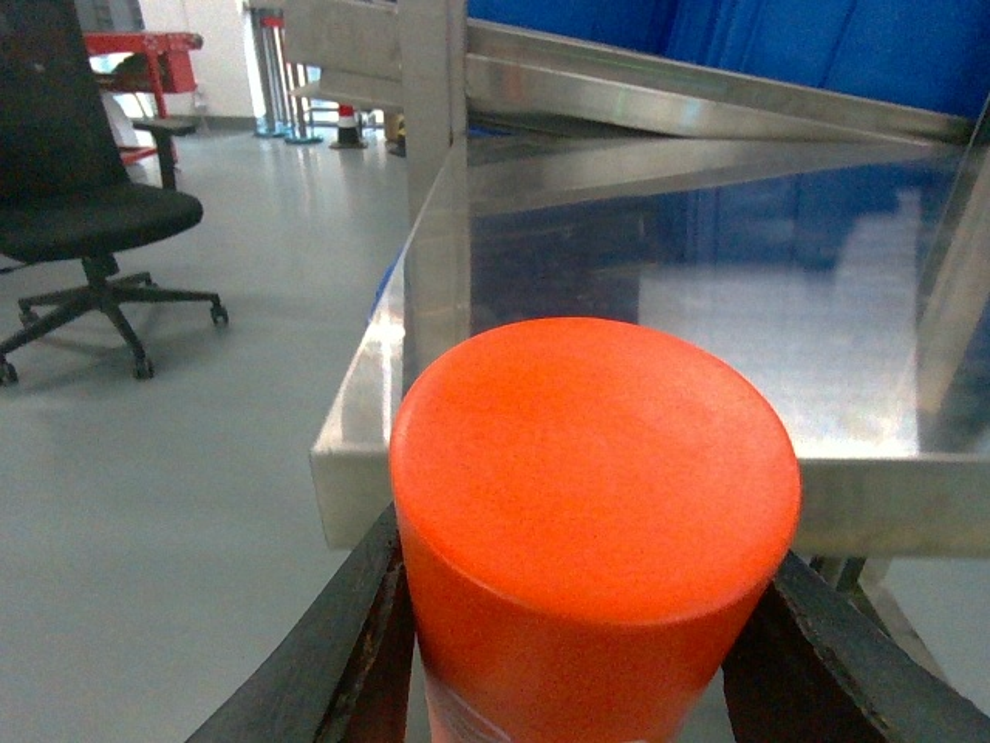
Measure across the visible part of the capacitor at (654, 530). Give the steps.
True size ≈ 4.1 cm
Opposite edges: (399, 530), (795, 530)
Size in pixels = 795 - 399 = 396 px
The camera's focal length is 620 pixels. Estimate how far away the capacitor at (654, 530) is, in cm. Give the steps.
Distance from the camera = focal length × true size / size in pixels = 620 × 4.1 / 396 = 6.4 cm
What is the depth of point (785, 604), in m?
0.07
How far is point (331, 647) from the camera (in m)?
0.07
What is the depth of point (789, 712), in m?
0.07
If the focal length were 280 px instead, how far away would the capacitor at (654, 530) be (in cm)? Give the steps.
Distance from the camera = focal length × true size / size in pixels = 280 × 4.1 / 396 = 2.9 cm
